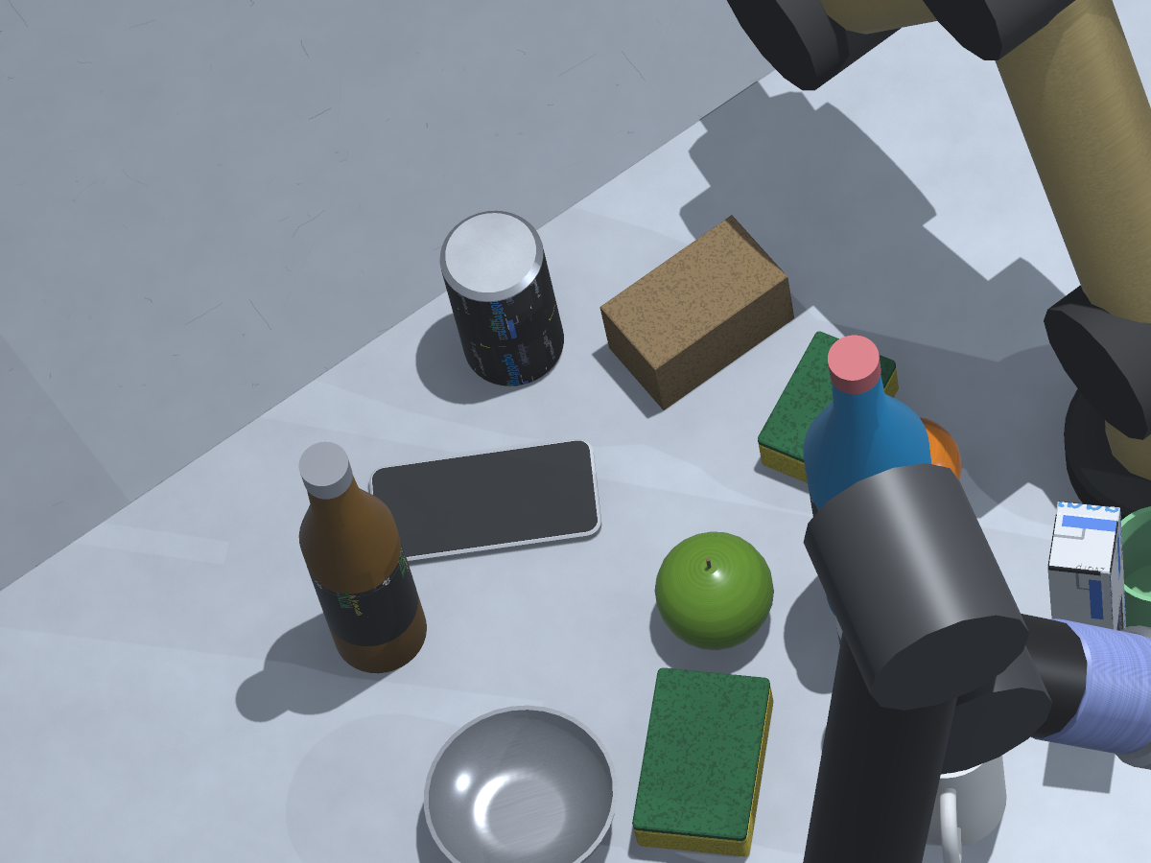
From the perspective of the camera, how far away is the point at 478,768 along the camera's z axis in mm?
3272

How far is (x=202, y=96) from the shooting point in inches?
178.37

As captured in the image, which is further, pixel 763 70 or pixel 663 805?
pixel 763 70

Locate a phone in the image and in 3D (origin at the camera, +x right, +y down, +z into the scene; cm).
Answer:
[492,500], at (-5.3, 4.4, 336.2)

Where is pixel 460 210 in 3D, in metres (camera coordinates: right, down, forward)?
(-0.097, -0.187, 4.448)

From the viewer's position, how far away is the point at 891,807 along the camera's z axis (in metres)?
2.637

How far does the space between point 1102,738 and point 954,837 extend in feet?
1.441

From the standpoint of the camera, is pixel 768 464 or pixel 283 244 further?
pixel 283 244

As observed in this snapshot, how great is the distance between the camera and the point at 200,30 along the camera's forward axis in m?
4.563

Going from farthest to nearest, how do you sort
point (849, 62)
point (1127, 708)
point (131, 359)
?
1. point (131, 359)
2. point (849, 62)
3. point (1127, 708)

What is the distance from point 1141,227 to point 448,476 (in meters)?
0.529

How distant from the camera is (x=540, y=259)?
3313mm

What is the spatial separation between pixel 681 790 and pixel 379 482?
1.009ft

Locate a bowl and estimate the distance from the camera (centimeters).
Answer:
[521, 789], 327.0 centimeters

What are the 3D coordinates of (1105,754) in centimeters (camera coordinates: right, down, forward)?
(32.7, 19.9, 324.0)

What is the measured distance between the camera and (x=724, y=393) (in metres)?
3.389

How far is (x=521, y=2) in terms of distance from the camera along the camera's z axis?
14.890ft

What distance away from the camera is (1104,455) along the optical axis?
129.81 inches

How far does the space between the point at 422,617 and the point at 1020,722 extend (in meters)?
0.737
